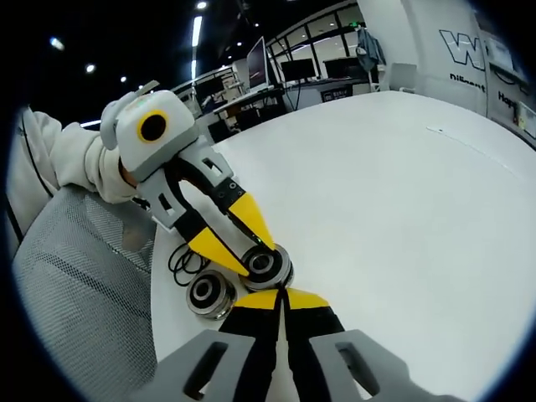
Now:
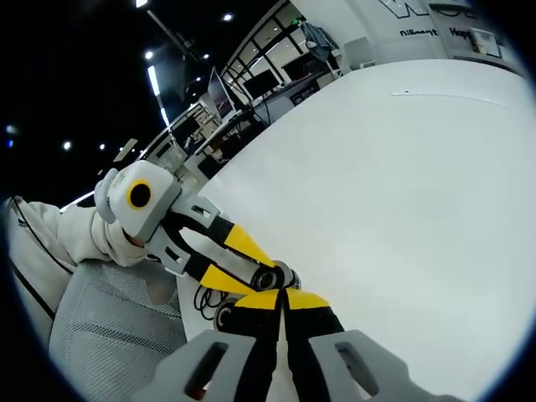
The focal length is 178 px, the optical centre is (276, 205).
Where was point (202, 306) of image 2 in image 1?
[176, 269]
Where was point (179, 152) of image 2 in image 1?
[195, 107]
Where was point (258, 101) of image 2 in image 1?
[289, 85]
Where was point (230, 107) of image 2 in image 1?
[264, 80]
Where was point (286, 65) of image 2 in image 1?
[329, 61]
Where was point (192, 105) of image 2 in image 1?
[223, 66]
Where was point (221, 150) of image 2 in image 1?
[236, 118]
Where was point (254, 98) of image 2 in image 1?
[286, 80]
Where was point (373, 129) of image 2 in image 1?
[401, 151]
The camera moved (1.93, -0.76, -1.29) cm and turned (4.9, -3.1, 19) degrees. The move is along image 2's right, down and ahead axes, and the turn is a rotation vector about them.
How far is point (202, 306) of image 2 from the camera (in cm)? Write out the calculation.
Match in image 1: (176, 269)
Lens distortion: too large to triangulate
Depth ≈ 17.8 cm
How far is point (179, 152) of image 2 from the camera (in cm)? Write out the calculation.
Match in image 1: (195, 107)
Lens distortion: too large to triangulate
Depth ≈ 432.3 cm
